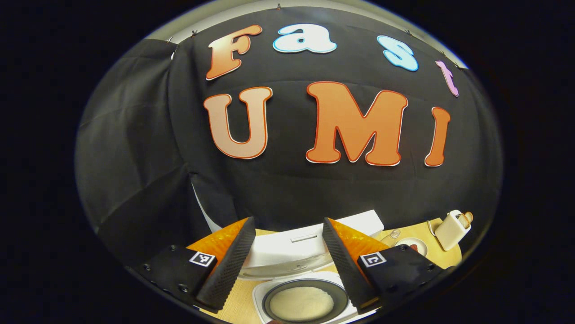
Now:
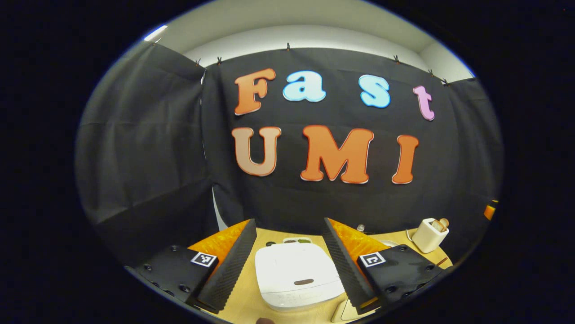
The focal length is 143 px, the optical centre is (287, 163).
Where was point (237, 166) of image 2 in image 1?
[215, 147]
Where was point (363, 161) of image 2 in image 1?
[396, 135]
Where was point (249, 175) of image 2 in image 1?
[232, 159]
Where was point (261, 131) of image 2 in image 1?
[243, 95]
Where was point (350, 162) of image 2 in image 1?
[378, 136]
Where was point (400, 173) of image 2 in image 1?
[433, 154]
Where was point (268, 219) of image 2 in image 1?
[266, 217]
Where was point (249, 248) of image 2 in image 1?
on the gripper
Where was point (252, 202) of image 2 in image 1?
[241, 195]
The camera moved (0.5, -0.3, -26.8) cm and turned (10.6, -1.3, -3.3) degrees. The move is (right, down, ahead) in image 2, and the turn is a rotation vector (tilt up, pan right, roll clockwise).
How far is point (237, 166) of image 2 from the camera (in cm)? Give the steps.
Same point in image 1: (215, 147)
Lens distortion: too large to triangulate
Depth ≈ 90.7 cm
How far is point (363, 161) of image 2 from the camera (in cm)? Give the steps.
Same point in image 1: (396, 135)
Lens distortion: too large to triangulate
Depth ≈ 66.7 cm
